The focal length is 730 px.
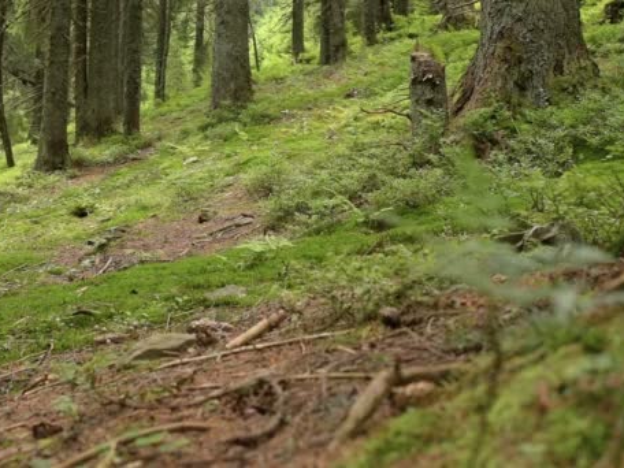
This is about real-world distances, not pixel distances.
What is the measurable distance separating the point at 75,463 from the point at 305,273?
225 cm

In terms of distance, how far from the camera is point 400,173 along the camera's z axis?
795 centimetres

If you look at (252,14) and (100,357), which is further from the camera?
(252,14)

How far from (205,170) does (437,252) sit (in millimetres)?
9517

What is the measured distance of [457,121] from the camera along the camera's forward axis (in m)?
8.25

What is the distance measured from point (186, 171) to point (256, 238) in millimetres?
6044

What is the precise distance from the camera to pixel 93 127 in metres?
19.5

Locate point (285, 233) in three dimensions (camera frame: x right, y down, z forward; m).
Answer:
(-0.28, -0.01, 7.80)

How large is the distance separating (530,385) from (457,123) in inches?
257

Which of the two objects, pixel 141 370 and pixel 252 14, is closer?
pixel 141 370

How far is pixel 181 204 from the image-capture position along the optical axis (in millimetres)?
10988

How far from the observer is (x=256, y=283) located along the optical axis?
6.15 m

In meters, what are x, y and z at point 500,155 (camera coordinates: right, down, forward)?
(1.81, -0.76, 7.10)

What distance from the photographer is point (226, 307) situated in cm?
564

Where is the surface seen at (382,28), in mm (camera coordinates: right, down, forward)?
(2249, -6580, 23479)

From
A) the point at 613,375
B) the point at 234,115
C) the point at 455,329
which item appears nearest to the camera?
the point at 613,375

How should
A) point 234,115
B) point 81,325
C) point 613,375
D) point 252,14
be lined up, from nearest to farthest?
point 613,375
point 81,325
point 234,115
point 252,14

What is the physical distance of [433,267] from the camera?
352 cm

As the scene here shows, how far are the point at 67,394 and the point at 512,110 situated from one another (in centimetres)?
595

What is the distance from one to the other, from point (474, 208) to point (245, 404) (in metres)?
2.02

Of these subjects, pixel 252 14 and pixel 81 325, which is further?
pixel 252 14

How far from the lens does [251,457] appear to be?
2.35 m

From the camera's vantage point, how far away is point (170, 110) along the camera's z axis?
23646 mm
